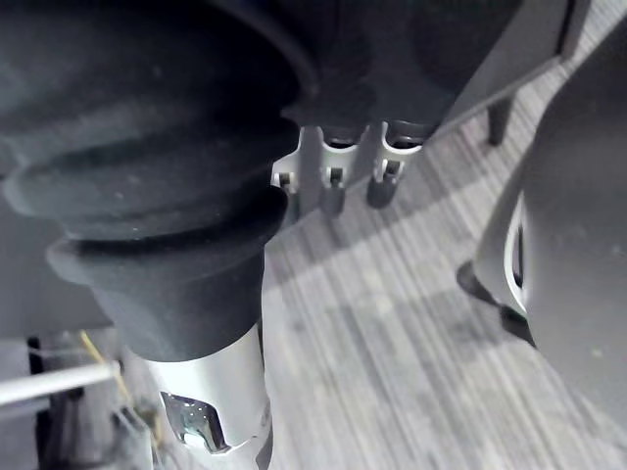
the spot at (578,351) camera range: 10.9 centimetres
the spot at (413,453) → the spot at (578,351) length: 61.5 centimetres
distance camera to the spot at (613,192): 7.8 centimetres
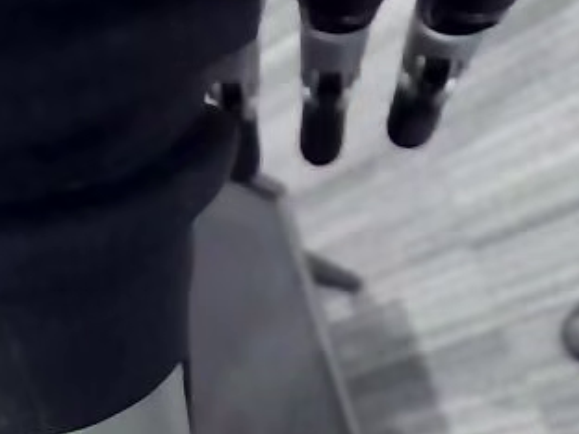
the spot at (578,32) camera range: 59.9 centimetres
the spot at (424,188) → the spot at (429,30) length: 55.7 centimetres
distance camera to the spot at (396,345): 65.4 centimetres
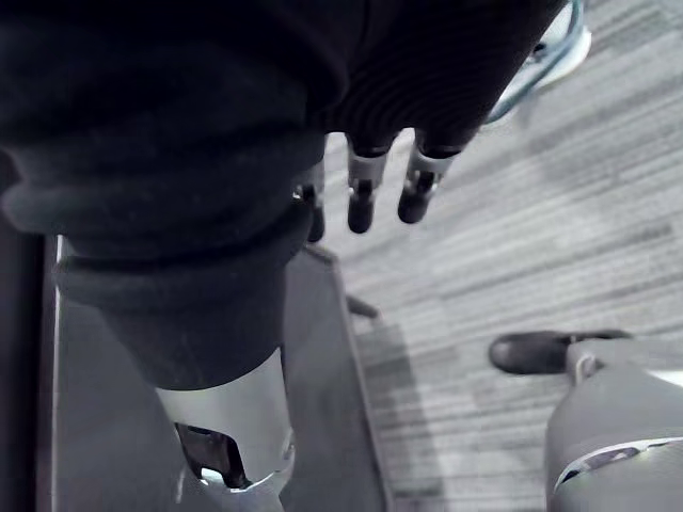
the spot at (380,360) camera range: 66.7 centimetres
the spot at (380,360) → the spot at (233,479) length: 62.3 centimetres
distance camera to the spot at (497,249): 58.9 centimetres
